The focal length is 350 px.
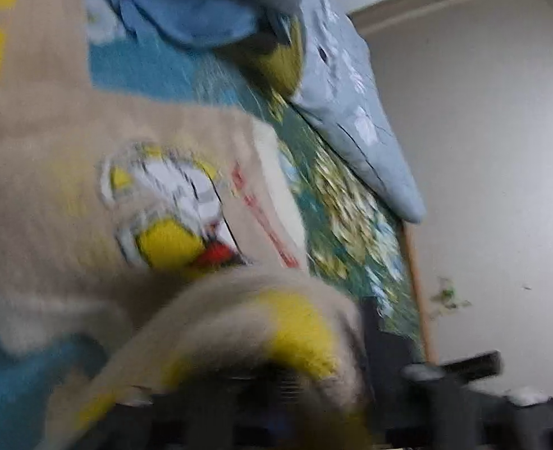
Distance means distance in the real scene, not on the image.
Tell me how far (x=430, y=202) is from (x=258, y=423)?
8.106ft

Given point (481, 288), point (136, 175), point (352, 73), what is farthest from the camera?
point (481, 288)

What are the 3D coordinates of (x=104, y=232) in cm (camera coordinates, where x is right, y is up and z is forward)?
(-8.5, -0.4, 15.5)

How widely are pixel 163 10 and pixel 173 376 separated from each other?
15.26 inches

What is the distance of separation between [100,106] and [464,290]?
223.0 cm

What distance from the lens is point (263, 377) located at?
8.1 cm

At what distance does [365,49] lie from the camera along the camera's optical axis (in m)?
1.52

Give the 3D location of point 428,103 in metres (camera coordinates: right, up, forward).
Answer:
(1.230, 1.010, 2.533)

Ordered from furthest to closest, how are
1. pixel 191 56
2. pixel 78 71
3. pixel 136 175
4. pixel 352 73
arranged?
pixel 352 73 → pixel 191 56 → pixel 78 71 → pixel 136 175

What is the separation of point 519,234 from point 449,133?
95.8 cm

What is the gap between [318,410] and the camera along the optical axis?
0.08m

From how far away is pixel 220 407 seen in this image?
0.07 metres

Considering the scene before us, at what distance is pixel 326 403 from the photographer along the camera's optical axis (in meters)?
0.08

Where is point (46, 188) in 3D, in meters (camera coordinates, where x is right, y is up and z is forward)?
(-0.116, 0.017, 0.144)

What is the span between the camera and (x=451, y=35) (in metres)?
2.60

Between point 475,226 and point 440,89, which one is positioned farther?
point 440,89

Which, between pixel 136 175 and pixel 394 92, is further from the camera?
pixel 394 92

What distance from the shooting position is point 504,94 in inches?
84.78

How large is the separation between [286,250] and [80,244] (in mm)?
296

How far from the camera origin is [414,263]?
3.716ft

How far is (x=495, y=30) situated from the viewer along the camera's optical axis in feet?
7.71

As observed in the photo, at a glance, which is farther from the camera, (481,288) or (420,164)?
(420,164)

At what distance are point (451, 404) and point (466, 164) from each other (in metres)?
2.56
